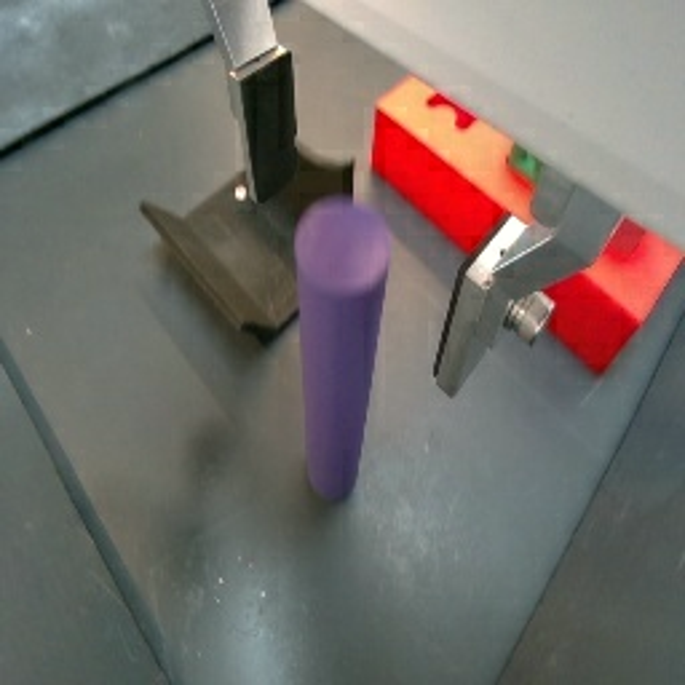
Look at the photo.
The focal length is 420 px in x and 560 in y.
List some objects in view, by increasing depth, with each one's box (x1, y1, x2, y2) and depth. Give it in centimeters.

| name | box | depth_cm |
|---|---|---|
| purple cylinder | [294, 198, 391, 500] | 13.9 |
| red block | [372, 78, 682, 372] | 31.5 |
| black plastic holder | [142, 147, 353, 337] | 33.1 |

